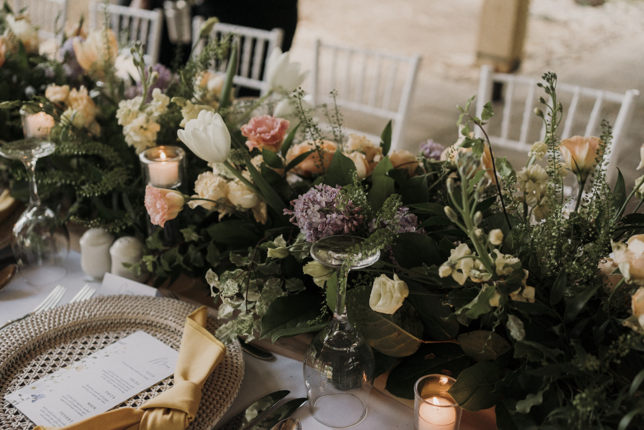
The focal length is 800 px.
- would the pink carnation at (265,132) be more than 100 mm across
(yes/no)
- No.
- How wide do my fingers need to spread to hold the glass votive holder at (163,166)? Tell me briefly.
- 64 mm or so.
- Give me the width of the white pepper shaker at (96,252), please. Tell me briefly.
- That'd be about 41 mm.
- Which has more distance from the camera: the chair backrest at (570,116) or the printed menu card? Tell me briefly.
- The chair backrest is farther.
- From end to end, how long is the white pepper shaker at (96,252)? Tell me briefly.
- Probably 73 mm.
